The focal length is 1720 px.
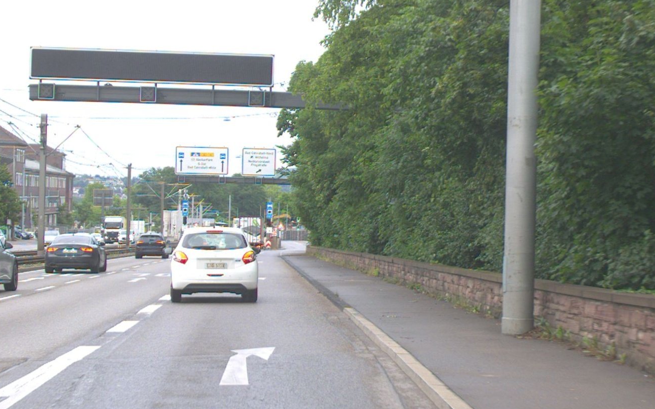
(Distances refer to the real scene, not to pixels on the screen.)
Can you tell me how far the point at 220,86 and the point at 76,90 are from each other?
4.52 meters

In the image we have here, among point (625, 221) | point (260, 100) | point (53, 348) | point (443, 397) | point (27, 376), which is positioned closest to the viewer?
point (443, 397)

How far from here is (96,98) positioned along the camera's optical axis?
2115 inches

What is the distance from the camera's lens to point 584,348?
1859 centimetres

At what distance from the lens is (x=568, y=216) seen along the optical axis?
22.3m

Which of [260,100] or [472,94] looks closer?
[472,94]

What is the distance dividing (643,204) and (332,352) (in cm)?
419

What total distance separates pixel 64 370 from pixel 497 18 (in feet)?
34.8

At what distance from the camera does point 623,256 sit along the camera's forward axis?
20523mm

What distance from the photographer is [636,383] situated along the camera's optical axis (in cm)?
1472

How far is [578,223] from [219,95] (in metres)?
31.4

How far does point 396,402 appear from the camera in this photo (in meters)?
13.7

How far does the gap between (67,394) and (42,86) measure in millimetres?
40808

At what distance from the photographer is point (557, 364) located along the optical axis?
55.4ft

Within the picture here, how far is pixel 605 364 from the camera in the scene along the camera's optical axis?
16.5 meters

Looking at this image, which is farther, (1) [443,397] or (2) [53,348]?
(2) [53,348]

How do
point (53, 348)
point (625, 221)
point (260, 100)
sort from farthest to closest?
point (260, 100) > point (625, 221) > point (53, 348)

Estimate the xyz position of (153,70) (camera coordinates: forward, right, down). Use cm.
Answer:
(5372, -543, -418)

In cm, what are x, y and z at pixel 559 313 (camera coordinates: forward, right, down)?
(2112, 284, 134)

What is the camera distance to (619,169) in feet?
66.5

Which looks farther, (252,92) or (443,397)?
(252,92)

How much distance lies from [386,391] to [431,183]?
27880mm

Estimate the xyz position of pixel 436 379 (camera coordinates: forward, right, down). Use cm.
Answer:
(1470, 93, 149)
